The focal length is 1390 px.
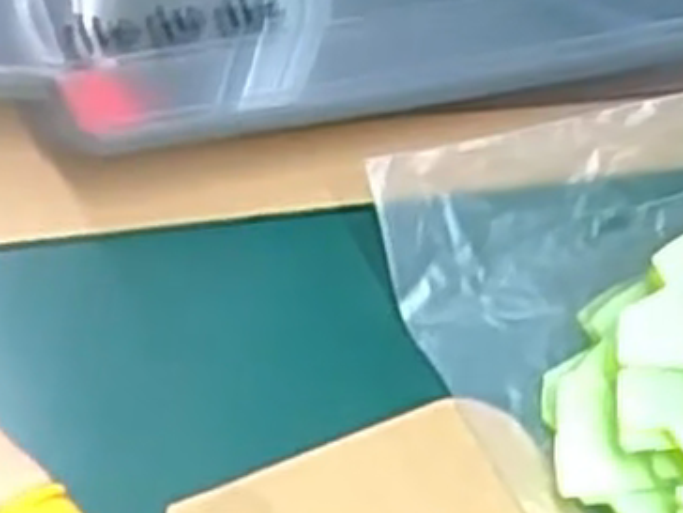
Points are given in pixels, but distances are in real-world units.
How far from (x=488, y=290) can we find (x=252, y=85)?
0.248 ft

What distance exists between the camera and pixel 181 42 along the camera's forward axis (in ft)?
1.135

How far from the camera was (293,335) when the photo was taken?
339 mm

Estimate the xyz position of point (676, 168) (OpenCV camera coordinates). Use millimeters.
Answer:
(85, -23, 360)

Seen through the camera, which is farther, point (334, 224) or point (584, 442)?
point (334, 224)

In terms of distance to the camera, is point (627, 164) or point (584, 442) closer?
point (584, 442)

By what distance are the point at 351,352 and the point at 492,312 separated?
0.035 meters

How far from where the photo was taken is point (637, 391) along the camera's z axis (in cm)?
29.8

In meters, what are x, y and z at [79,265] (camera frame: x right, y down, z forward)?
(-0.063, 0.002, 0.331)

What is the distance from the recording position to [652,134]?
0.352 metres

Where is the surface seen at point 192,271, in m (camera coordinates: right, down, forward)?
(-0.036, 0.004, 0.337)

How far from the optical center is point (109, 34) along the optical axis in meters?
0.341

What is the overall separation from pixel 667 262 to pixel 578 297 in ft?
0.081

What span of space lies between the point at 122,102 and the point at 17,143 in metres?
0.029

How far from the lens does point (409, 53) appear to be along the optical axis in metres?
0.353

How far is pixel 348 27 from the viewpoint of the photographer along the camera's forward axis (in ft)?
1.161

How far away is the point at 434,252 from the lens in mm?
331

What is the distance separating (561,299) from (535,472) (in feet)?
0.172

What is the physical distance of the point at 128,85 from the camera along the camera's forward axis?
336 mm

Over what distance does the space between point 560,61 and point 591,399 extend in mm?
98
